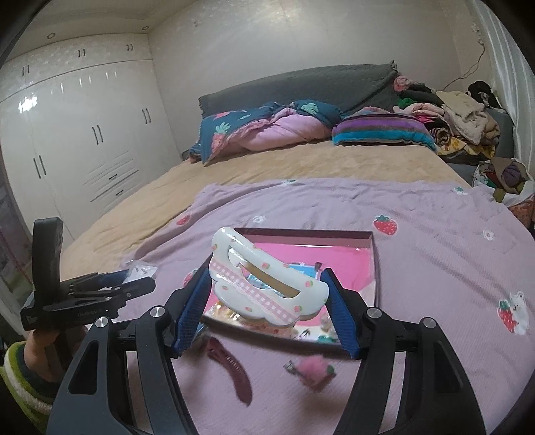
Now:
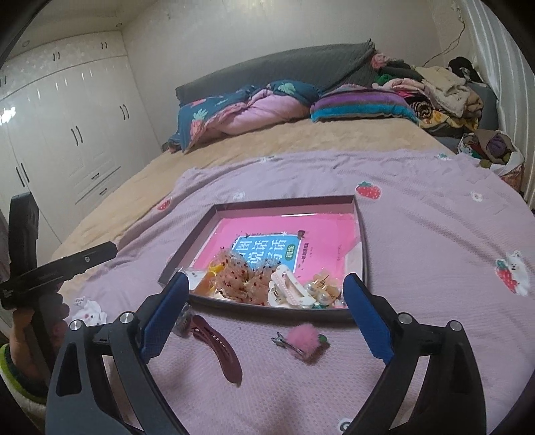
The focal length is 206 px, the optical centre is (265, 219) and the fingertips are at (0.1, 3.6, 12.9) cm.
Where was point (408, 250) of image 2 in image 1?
[417, 288]
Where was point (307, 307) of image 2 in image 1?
[319, 339]
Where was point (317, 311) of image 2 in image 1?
[327, 343]
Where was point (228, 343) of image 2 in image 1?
[241, 365]
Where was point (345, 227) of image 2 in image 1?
[360, 262]
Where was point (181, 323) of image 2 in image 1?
[197, 343]
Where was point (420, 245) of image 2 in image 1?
[429, 284]
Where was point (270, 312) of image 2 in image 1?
[283, 341]
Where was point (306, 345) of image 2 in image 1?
[315, 374]
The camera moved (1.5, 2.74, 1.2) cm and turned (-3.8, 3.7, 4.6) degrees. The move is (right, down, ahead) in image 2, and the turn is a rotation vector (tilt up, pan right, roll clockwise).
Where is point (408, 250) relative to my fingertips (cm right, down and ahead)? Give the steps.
In image 1: (417, 288)
Lens distortion: too large to triangulate
Depth by eye ≈ 25.5 cm
Right of the camera ≈ 21.6 cm
Down from the camera ≈ 4.7 cm
Offset = (right, down, depth) − fingertips = (21.6, 4.7, 25.5) − (0.1, 3.6, 12.9) = (21.5, 1.1, 12.6) cm
Between the fingers? no
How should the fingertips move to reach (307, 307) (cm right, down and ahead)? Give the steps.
In image 1: (319, 339)
Lens distortion: too large to triangulate
Depth by eye ≈ 21.7 cm
Right of the camera ≈ 4.8 cm
Down from the camera ≈ 10.1 cm
Offset = (right, down, depth) − fingertips = (4.8, 10.1, 21.7) − (0.1, 3.6, 12.9) = (4.7, 6.5, 8.8) cm
Between the fingers? no
